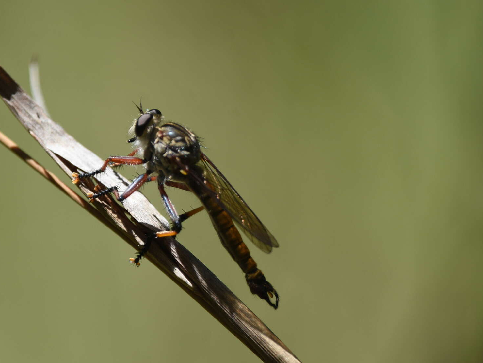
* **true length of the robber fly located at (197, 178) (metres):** 0.021
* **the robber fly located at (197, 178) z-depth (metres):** 0.043
